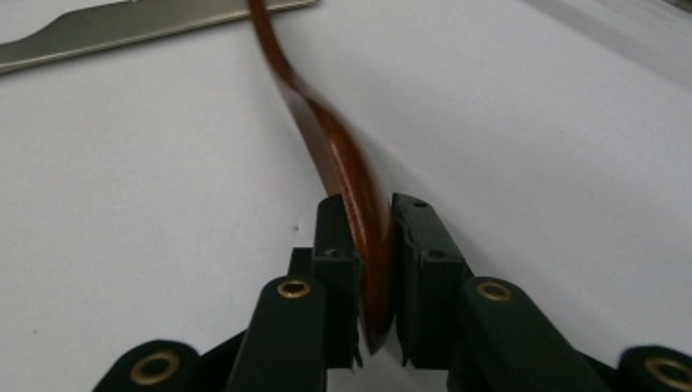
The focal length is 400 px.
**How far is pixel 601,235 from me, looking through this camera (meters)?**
about 0.111 m

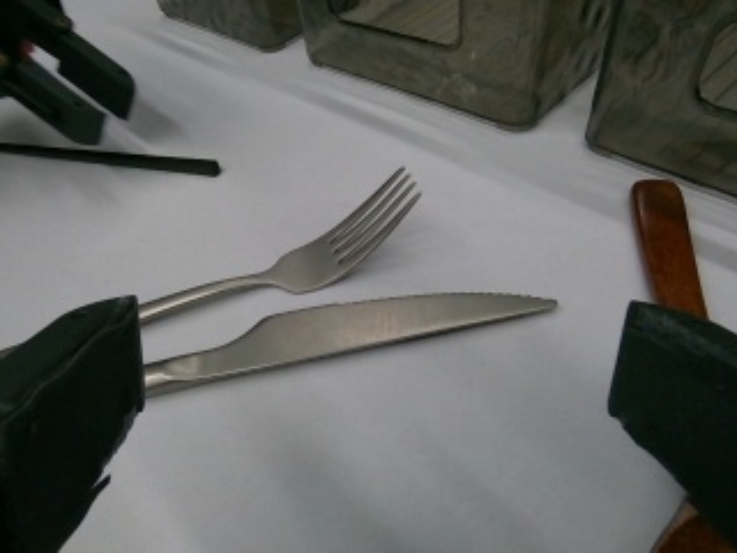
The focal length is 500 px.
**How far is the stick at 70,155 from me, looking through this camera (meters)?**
about 0.270 m

